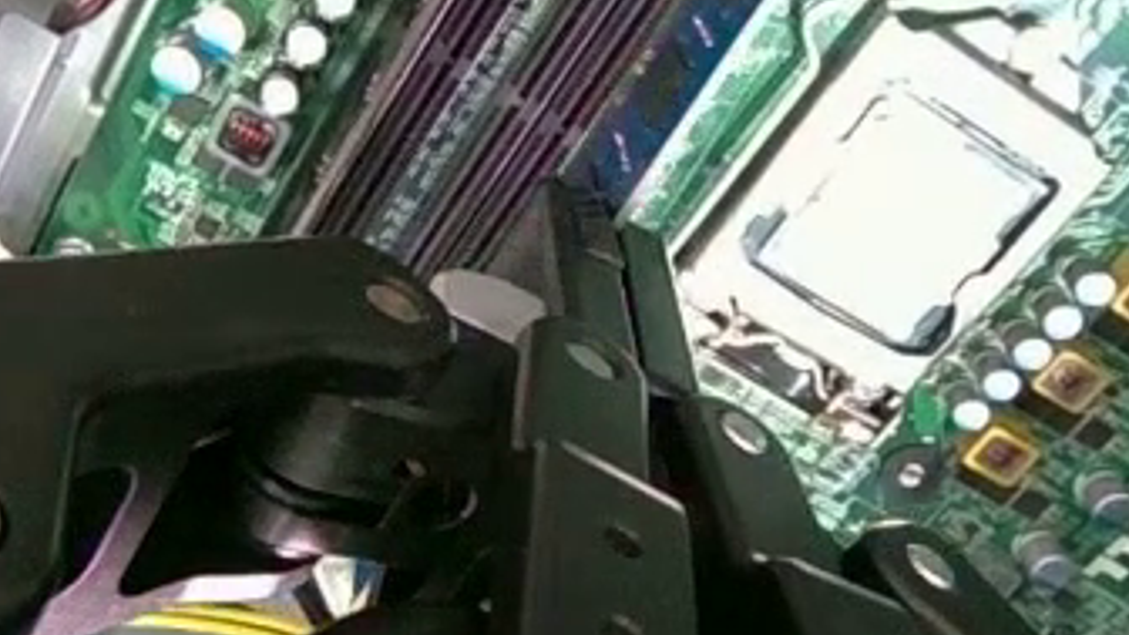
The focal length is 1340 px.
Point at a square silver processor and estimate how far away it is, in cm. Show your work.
Position in the image: (922, 176)
Edges: (778, 338), (1004, 76)
Apparent size = √((1004 − 778)² + (338 − 76)²) = 346 px
Actual size ≈ 5.5 cm
Distance = focal length × actual size / apparent size = 1340 × 5.5 / 346 = 21.3 cm
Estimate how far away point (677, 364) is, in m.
0.14
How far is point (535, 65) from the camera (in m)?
0.21
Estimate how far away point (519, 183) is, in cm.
21.5
